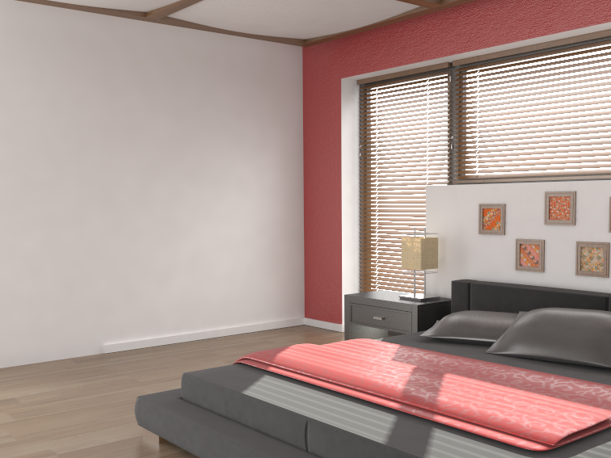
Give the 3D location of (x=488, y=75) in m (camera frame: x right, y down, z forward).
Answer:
(1.26, -1.06, 5.02)

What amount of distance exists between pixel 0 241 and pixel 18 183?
1.34ft

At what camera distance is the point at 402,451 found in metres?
2.23

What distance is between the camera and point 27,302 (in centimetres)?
484

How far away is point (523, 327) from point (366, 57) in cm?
284

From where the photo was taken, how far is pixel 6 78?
473 cm

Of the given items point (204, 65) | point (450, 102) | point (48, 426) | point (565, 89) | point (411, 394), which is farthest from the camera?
point (204, 65)

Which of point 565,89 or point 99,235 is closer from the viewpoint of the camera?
point 565,89

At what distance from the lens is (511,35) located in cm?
468

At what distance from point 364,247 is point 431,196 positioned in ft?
3.60

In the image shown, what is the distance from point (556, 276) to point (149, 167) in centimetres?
298

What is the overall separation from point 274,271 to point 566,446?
4.06 meters

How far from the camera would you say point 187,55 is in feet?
18.3

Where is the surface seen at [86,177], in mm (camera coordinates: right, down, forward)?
(-1563, -368, 5089)

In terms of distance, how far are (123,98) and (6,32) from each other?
2.93ft

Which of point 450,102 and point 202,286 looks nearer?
point 450,102

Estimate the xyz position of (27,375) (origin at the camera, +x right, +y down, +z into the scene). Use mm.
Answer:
(-1788, 939, 4535)

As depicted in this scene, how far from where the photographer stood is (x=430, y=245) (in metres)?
4.84

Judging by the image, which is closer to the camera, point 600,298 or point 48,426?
point 48,426

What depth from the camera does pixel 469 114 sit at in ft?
16.9

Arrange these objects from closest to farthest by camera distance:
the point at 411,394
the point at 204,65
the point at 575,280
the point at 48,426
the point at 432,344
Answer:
the point at 411,394 < the point at 48,426 < the point at 432,344 < the point at 575,280 < the point at 204,65

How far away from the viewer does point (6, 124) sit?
4737 millimetres

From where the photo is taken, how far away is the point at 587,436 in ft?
7.77
